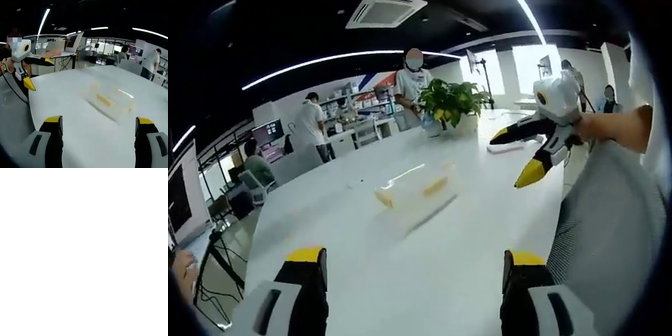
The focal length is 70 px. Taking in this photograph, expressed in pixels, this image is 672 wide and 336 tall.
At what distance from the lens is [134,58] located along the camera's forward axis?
8.664ft

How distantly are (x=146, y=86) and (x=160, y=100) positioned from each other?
0.827 ft

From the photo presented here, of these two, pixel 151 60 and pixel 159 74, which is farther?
pixel 159 74

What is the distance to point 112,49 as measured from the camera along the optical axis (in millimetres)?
4933

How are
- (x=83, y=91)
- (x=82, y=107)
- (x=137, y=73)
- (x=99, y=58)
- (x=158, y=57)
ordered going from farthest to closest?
(x=99, y=58), (x=158, y=57), (x=137, y=73), (x=83, y=91), (x=82, y=107)

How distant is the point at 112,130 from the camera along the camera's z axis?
7.48 inches

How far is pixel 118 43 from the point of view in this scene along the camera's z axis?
15.391 ft

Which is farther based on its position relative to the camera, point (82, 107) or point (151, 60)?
point (151, 60)

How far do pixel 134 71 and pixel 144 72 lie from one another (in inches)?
48.03

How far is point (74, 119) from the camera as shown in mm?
230

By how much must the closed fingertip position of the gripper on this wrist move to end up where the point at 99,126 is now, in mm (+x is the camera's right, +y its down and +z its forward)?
(10, 80, 87)

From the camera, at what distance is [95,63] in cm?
471.6

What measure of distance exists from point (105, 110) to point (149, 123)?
0.223m

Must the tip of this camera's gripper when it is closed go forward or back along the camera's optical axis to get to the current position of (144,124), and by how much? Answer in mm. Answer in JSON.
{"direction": "back", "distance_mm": 63}

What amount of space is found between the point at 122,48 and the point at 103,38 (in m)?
3.767

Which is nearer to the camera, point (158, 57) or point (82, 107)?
point (82, 107)

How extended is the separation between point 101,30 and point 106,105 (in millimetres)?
6437

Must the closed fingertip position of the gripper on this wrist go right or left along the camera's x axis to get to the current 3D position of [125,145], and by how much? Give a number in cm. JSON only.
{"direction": "right", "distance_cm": 7.4}

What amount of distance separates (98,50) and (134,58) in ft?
11.323

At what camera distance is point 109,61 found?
411.5 centimetres

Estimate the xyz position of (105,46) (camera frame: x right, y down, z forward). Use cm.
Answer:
(163.8, -298.4, 523.0)

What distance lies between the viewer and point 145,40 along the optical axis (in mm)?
3318

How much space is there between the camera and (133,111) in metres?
0.263

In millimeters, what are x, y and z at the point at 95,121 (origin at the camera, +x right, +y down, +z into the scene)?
(35, 126, 229)

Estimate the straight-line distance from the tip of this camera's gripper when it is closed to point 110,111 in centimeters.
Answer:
17.2

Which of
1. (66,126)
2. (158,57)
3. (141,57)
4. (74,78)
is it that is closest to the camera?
(66,126)

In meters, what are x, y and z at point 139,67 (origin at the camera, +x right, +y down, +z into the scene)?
(1.001, -0.321, 1.069)
